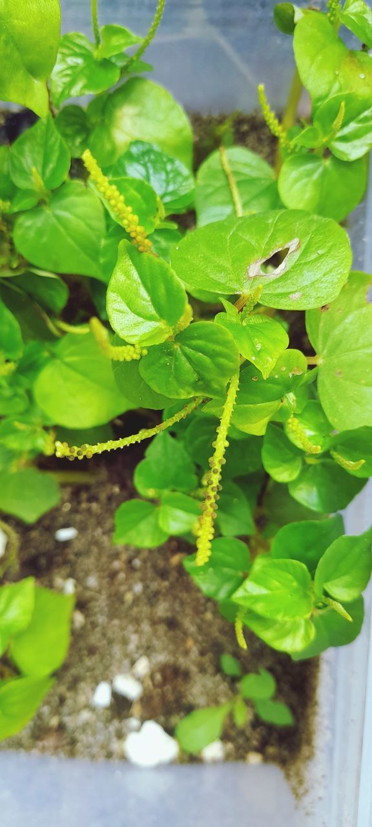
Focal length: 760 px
distance camera the small white stone near (150, 746)
(A) 106 mm
(B) 337 mm
(C) 189 mm
C
distance camera the green leaf near (256, 247)
(A) 115 mm
(B) 548 mm
(C) 1195 mm
(D) 251 mm
A
distance camera pixel (92, 693)
(A) 94 mm
(B) 194 mm
B
distance camera pixel (293, 269)
(A) 204 mm
(B) 362 mm
(C) 115 mm
C
